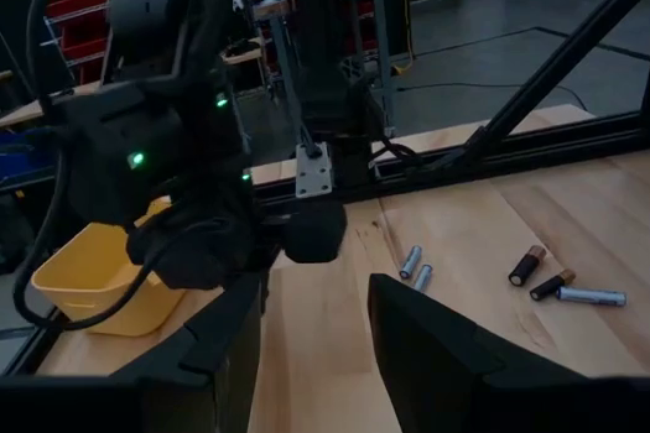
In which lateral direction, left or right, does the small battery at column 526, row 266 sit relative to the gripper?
Pretty sure it's right.
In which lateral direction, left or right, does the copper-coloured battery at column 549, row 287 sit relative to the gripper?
Pretty sure it's right.
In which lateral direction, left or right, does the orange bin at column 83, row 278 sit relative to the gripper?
Pretty sure it's left.
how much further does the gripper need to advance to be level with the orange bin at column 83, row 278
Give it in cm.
Looks like 32.0 cm.
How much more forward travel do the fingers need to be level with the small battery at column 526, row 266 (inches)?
8.9 in.
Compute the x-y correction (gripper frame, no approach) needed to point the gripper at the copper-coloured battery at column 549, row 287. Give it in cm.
Go 22.0 cm to the right and 11.0 cm down.
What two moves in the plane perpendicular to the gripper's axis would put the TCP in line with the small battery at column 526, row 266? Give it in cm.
Aligning the claw with the small battery at column 526, row 266 in the gripper frame takes 21.4 cm to the right and 10.3 cm down.
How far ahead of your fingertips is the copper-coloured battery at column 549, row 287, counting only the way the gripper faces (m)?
0.200 m from the fingertips.
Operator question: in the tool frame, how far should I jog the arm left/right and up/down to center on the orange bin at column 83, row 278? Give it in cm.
The alignment correction needed for the orange bin at column 83, row 278 in the end effector's frame is 23.6 cm to the left and 16.6 cm down.
